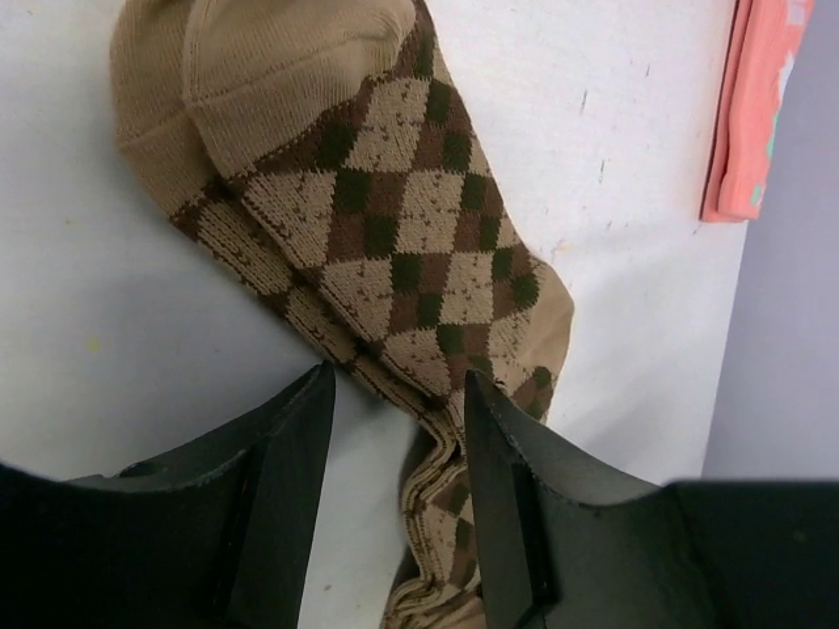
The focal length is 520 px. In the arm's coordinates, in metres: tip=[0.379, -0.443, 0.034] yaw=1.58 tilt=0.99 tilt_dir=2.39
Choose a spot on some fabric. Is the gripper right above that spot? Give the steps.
Fabric: at (298, 134)
Going straight down, the gripper lands at: (385, 374)
Gap right in the picture ≈ -0.031 m
Gap up in the picture ≈ 0.064 m
Picture right, in the arm's axes = (cos(yaw), sin(yaw)) = (cos(1.58), sin(1.58)) = (-0.009, 1.000)
Picture up, in the arm's axes = (-sin(yaw), cos(yaw)) = (-1.000, -0.009)
Move = gap right · picture right + gap up · picture up = -0.031 · (-0.009, 1.000) + 0.064 · (-1.000, -0.009) = (-0.064, -0.032) m
Goal = tip + move = (0.379, -0.443) + (-0.064, -0.032) = (0.315, -0.475) m
Length of the move = √((-0.064)² + (-0.032)²) = 0.072 m
Lined up (within 0.02 m)? 0.072 ≥ 0.02, so no
